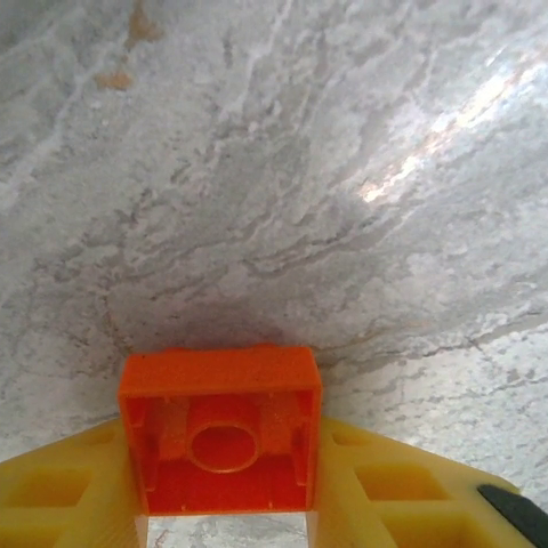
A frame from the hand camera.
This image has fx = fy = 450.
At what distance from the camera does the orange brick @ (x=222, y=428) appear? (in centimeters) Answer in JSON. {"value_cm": 8}
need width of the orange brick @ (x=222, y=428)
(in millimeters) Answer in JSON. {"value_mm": 32}
